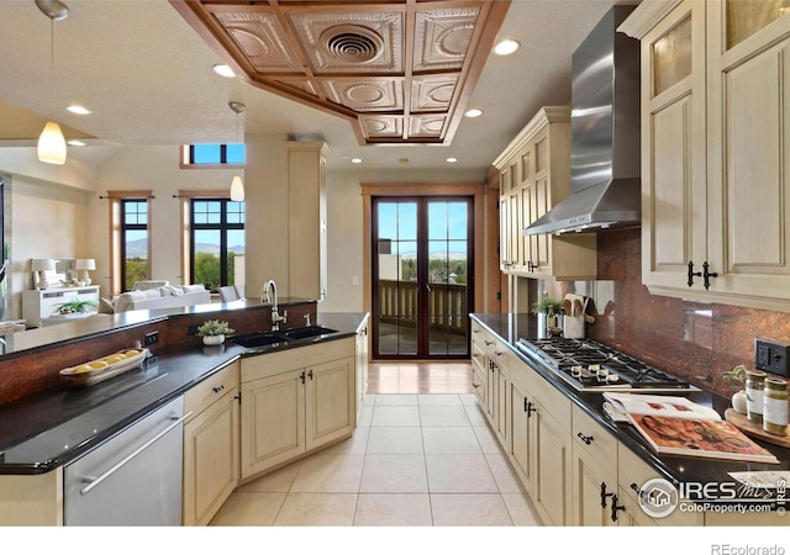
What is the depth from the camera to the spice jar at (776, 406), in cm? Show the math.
Opposite edges: (776, 378), (776, 435)
Real size across the line of sight: about 17.5 cm
Size in the image = 435 - 378 = 57 px
Focal length: about 380 px
Distance = focal length * real size / size in the image = 380 * 17.5 / 57 = 116.7 cm
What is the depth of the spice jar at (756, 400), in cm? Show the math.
Opposite edges: (755, 371), (751, 422)
Real size across the line of sight: about 17.1 cm
Size in the image = sqrt((755 - 751)^2 + (422 - 371)^2) = 51 px
Distance = focal length * real size / size in the image = 380 * 17.1 / 51 = 127.4 cm
